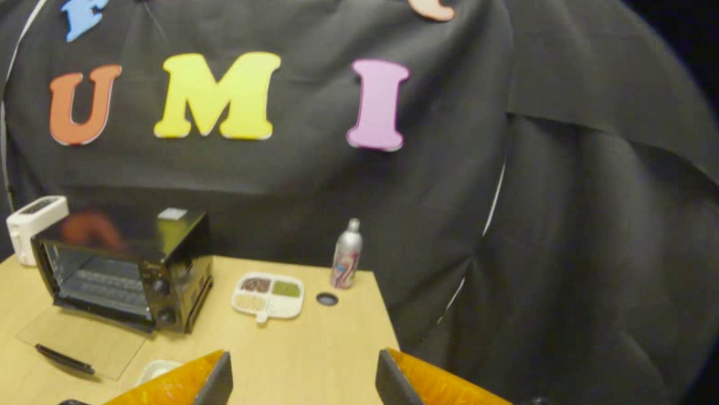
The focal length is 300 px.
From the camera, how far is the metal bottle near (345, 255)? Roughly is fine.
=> 29 in
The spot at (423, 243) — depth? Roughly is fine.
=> 38 in
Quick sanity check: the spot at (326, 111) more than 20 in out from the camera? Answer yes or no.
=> yes
